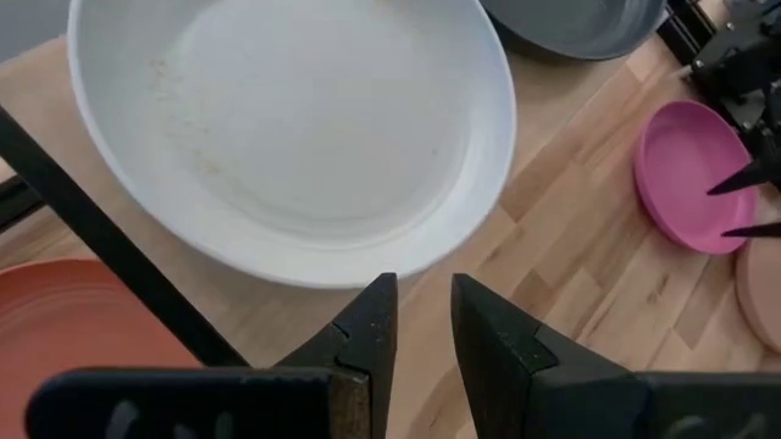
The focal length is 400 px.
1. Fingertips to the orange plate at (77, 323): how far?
About 28.7 centimeters
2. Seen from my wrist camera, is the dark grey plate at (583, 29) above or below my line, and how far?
8.9 centimeters up
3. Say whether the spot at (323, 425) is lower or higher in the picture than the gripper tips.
Lower
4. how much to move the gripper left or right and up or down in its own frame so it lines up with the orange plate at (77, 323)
23.1 centimeters to the left / 10.3 centimeters down
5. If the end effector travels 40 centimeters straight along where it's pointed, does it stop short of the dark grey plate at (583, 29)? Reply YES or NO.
NO
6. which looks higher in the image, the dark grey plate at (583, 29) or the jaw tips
The dark grey plate at (583, 29)
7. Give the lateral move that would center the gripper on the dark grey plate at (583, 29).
12.3 centimeters to the right
